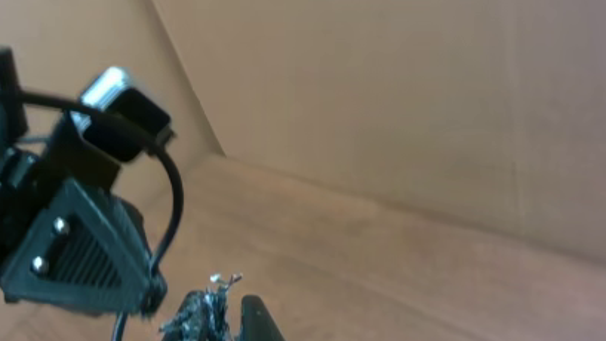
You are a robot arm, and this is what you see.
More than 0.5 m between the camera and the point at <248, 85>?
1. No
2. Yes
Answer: 2. Yes
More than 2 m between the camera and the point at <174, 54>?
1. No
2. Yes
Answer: 1. No
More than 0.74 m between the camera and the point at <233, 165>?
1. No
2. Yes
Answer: 2. Yes
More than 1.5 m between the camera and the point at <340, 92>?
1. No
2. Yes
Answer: 1. No
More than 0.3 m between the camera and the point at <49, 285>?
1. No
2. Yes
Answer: 1. No
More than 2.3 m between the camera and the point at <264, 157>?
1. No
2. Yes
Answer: 1. No
